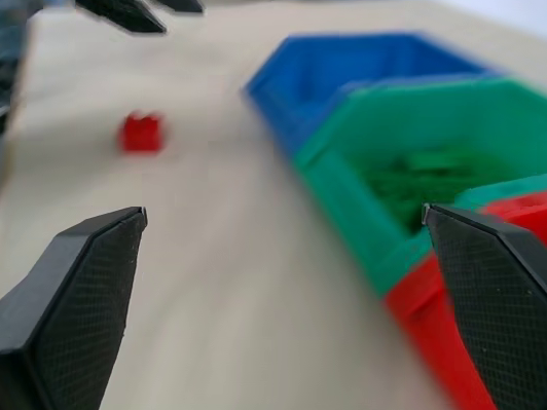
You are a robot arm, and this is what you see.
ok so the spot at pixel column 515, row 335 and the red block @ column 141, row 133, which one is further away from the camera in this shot red block @ column 141, row 133
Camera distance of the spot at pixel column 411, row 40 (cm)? 38.3
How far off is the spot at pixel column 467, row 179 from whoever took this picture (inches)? 11.0
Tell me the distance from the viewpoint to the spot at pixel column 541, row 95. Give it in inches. 10.7
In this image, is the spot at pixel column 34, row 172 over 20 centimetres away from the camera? Yes.
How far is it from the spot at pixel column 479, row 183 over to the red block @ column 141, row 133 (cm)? 25.0
